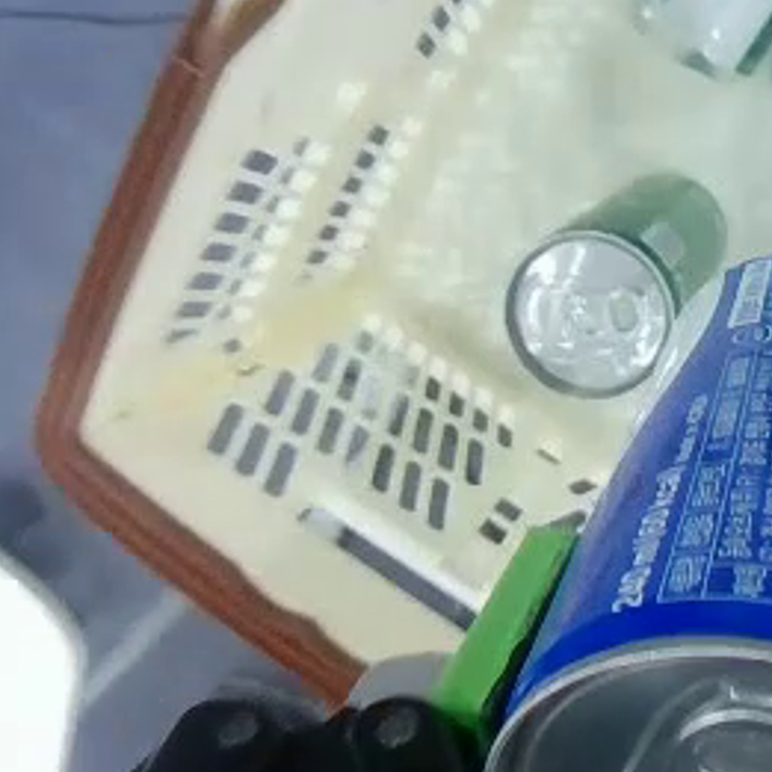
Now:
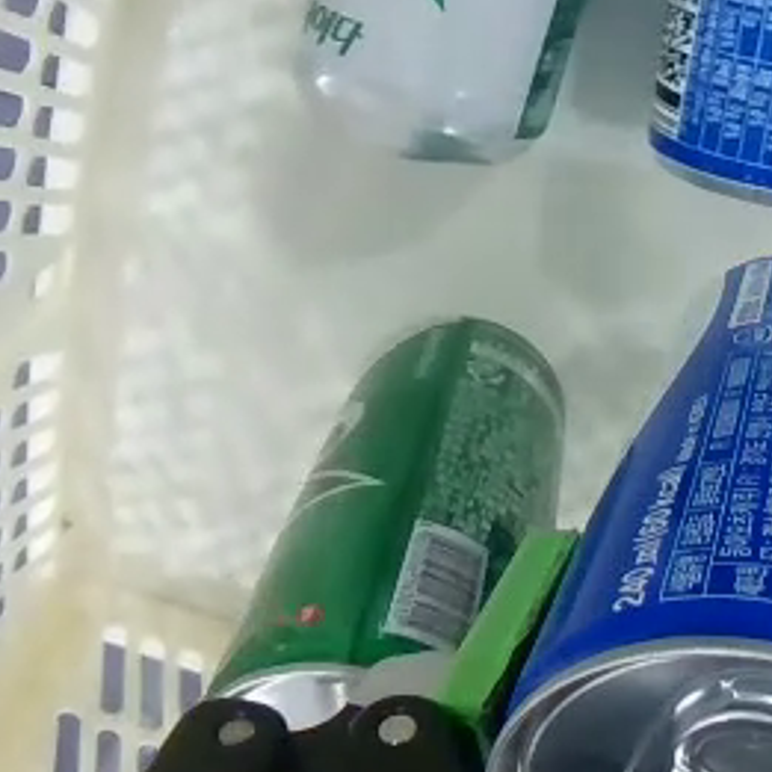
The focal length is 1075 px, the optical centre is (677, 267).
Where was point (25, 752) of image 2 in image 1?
[302, 350]
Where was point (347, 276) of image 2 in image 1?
[611, 137]
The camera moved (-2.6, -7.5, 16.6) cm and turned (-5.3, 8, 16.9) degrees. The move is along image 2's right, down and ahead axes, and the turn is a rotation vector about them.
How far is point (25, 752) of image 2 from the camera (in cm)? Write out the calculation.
In image 1: (302, 350)
Lens distortion: too large to triangulate
Depth ≈ 21.1 cm
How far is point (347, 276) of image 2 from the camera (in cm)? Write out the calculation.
In image 1: (611, 137)
Lens distortion: too large to triangulate
Depth ≈ 24.8 cm
